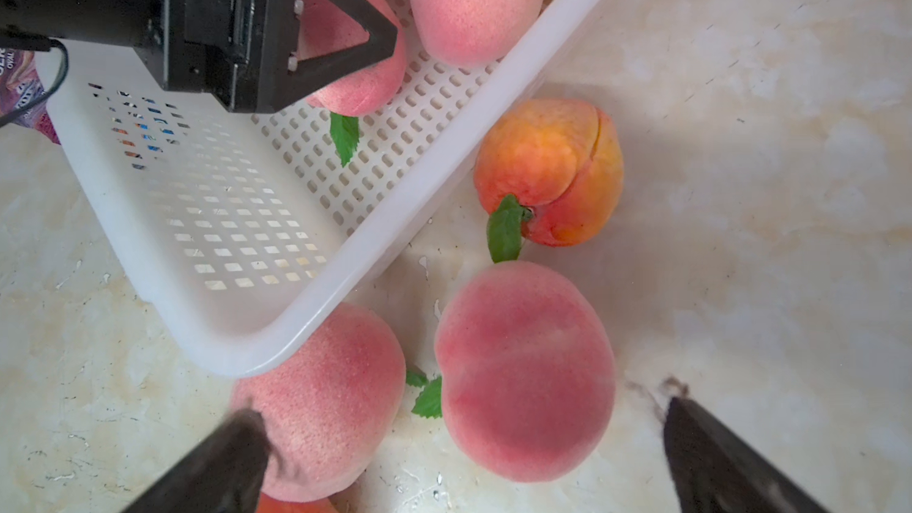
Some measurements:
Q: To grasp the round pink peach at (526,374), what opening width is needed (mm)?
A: I'd say 71 mm.
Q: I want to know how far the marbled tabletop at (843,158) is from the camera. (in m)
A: I'd estimate 0.210 m.
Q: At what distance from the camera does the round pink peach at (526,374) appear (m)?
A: About 0.155 m from the camera.
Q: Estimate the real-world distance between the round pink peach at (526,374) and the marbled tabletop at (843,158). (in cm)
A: I'd say 19.7 cm.
